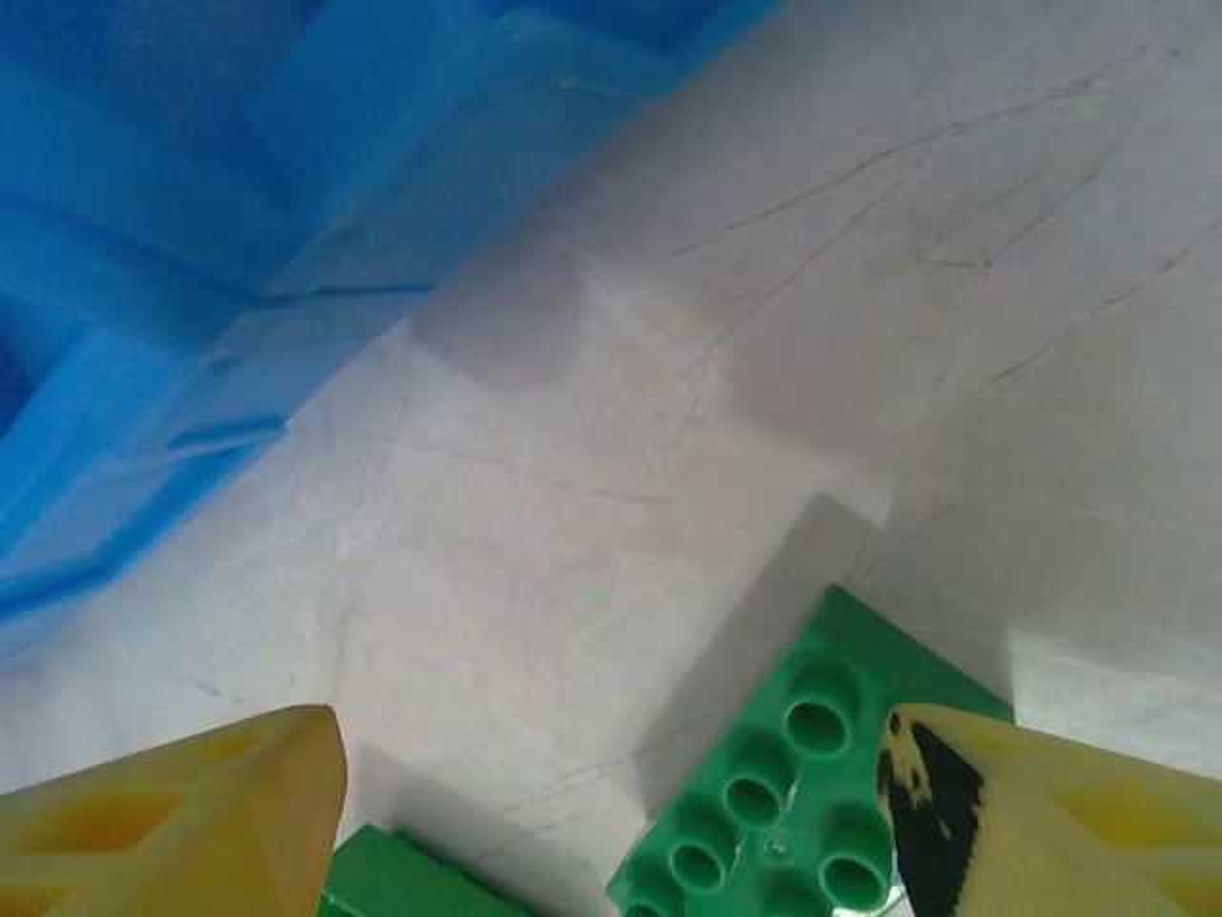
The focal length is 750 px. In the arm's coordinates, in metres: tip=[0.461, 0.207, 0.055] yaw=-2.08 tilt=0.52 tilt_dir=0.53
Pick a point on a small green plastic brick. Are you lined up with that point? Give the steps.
Small green plastic brick: at (774, 831)
Going straight down, the gripper lands at: (714, 627)
Error right in the image ≈ 0.014 m
Error up in the image ≈ -0.025 m
Image right, in the arm's axes = (cos(yaw), sin(yaw)) = (cos(-2.08), sin(-2.08)) = (-0.487, -0.873)
Image up, in the arm's axes = (-sin(yaw), cos(yaw)) = (0.873, -0.487)
Move = error right · image right + error up · image up = 0.014 · (-0.487, -0.873) + (-0.025) · (0.873, -0.487) = (-0.029, 0.000) m
New position = tip + move = (0.461, 0.207) + (-0.029, 0.000) = (0.432, 0.207) m
Length of the move = √((-0.029)² + 0.000²) = 0.029 m
Lined up (within 0.02 m)? 0.029 ≥ 0.02, so no
